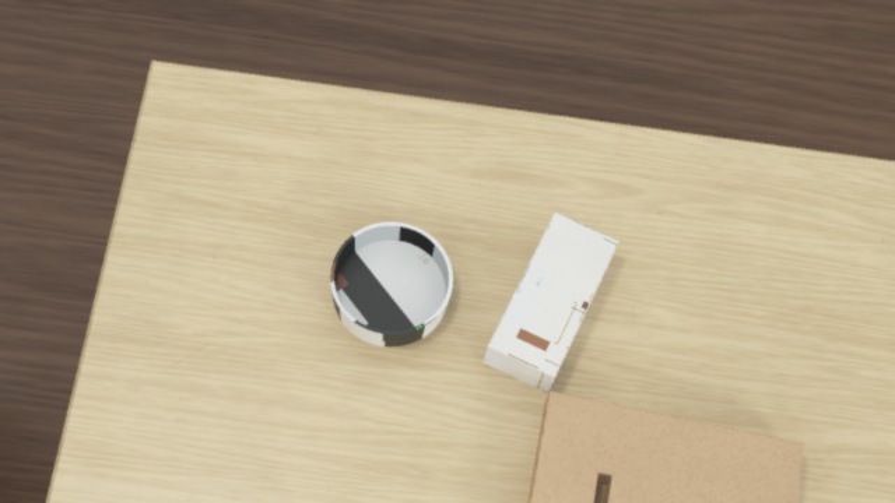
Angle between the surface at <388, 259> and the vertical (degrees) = 90
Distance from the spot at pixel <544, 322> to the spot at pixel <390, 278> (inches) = 3
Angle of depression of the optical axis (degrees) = 65
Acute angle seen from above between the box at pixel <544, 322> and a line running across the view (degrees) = 65
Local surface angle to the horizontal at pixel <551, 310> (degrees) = 0
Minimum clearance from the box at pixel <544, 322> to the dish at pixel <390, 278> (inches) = 1
